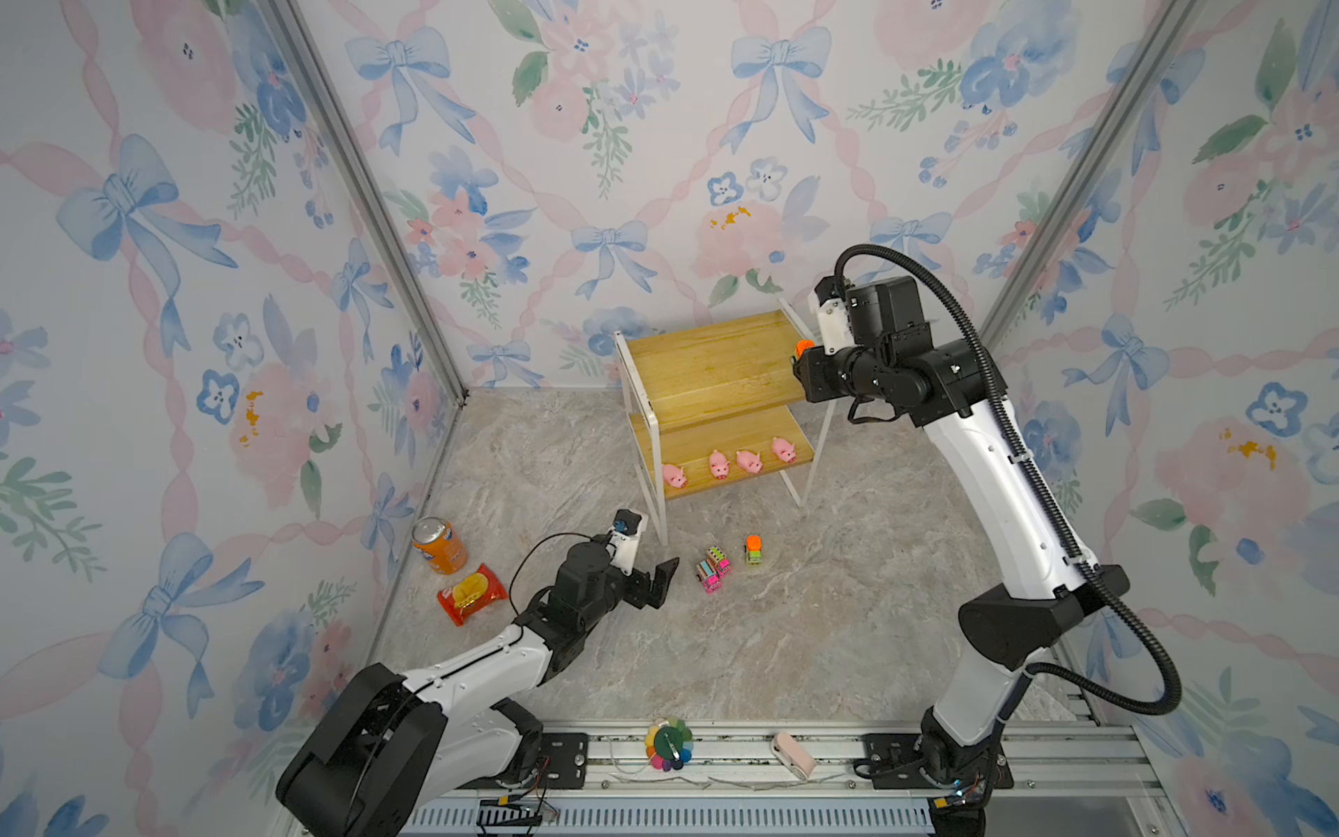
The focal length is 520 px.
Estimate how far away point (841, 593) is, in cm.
92.3
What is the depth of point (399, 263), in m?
0.970
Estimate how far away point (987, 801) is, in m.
0.698
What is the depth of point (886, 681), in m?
0.828
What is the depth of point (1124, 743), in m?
0.784
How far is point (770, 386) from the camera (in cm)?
77.5
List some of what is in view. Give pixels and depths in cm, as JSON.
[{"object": "pink green toy car", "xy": [717, 558], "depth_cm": 92.6}, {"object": "orange soda can", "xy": [436, 538], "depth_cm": 86.2}, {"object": "red snack packet", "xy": [479, 588], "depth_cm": 90.2}, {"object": "pink eraser block", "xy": [784, 746], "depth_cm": 74.1}, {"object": "aluminium base rail", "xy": [732, 782], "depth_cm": 74.1}, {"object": "colourful round disc", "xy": [669, 747], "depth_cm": 76.0}]
